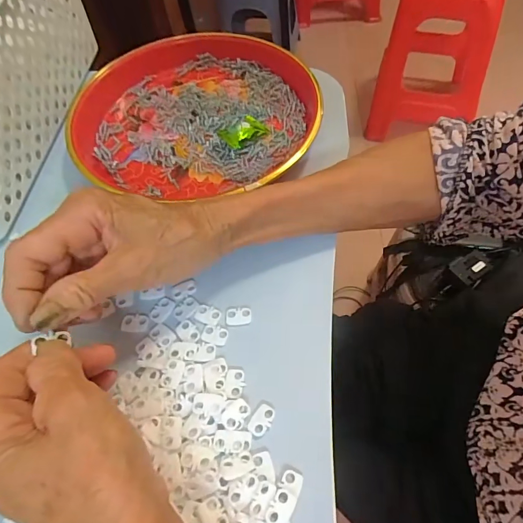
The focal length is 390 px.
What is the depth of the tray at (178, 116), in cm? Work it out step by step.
Opposite edges: (66, 137), (321, 95)
Actual span ≈ 24.0 cm
Apparent span = √((321 − 66)² + (137 − 95)²) = 258 px
Distance = focal length × actual span / apparent span = 390 × 24.0 / 258 = 36.3 cm
